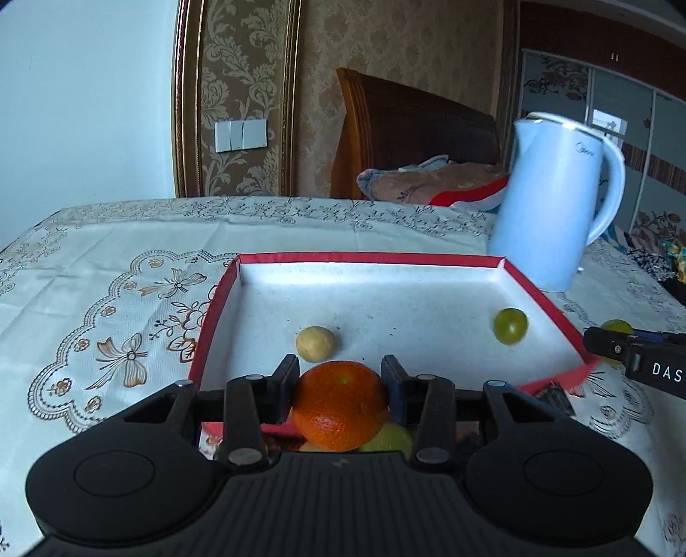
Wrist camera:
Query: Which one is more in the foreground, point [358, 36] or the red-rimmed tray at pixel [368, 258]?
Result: red-rimmed tray at pixel [368, 258]
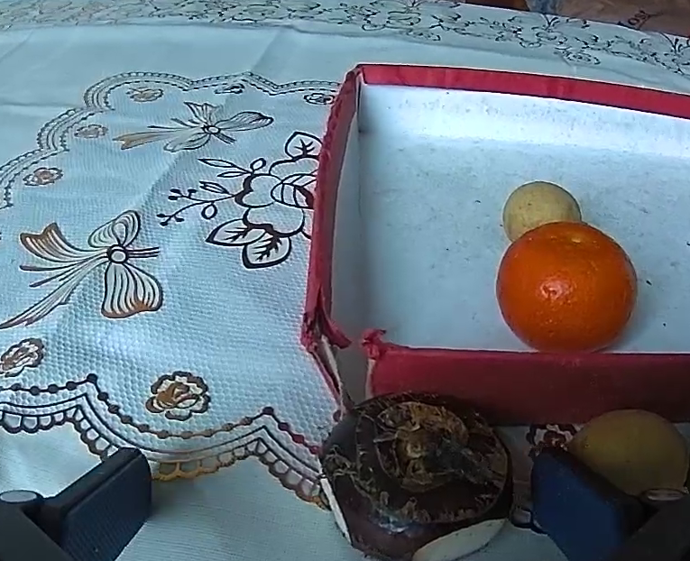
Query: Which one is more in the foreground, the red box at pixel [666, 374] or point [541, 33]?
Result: red box at pixel [666, 374]
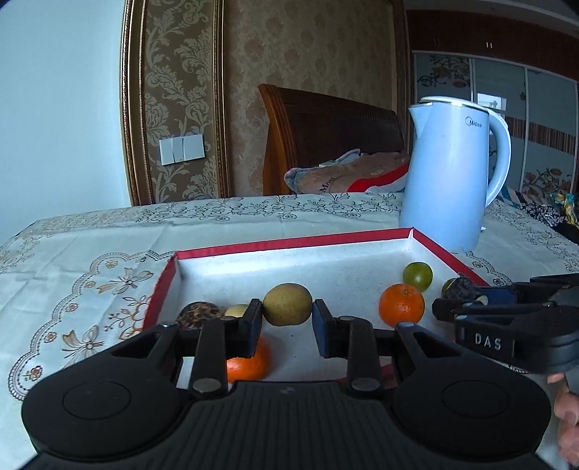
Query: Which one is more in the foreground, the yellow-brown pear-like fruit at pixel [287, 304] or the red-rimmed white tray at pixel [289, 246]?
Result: yellow-brown pear-like fruit
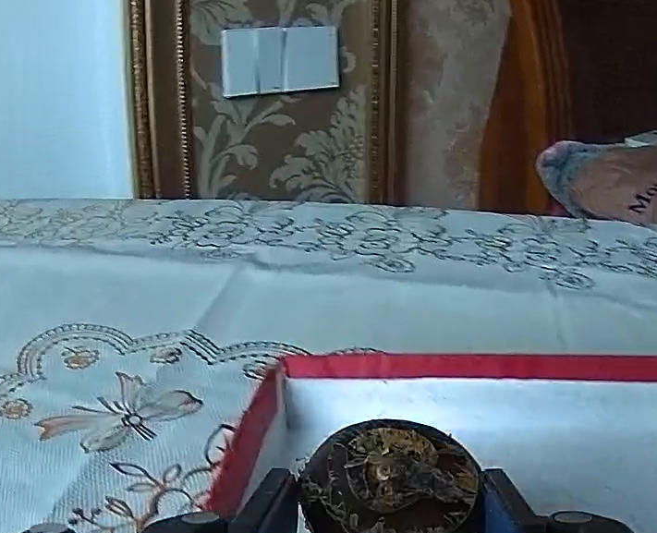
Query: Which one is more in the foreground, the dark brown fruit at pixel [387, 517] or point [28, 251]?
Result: dark brown fruit at pixel [387, 517]
